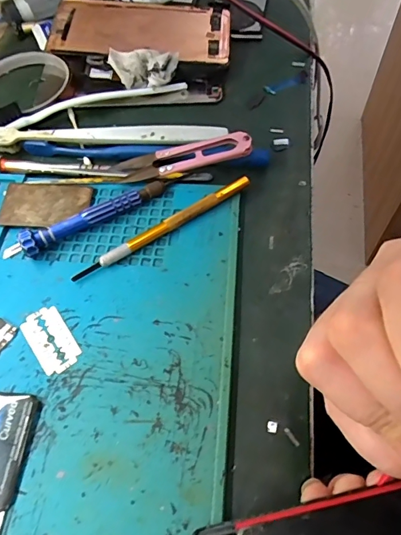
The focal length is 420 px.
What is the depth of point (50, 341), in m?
0.244
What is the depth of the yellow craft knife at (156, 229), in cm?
28.3
